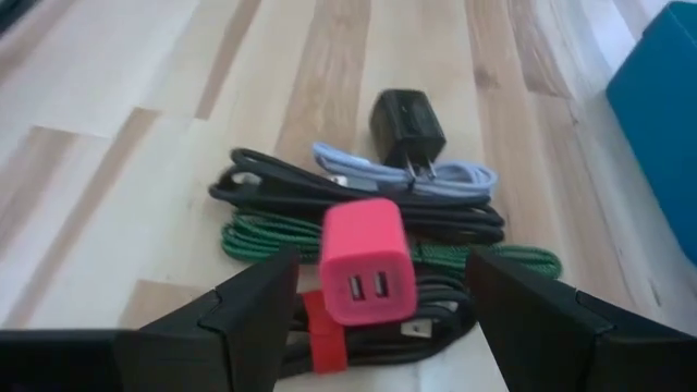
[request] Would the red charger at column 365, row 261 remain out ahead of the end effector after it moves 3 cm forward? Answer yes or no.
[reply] no
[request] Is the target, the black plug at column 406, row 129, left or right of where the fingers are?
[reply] The black plug at column 406, row 129 is positioned to the gripper's right.
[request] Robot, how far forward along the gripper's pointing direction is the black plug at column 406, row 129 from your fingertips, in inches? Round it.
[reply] The forward offset of the black plug at column 406, row 129 from the gripper's fingertips along the gripper's pointing direction is 4 in.
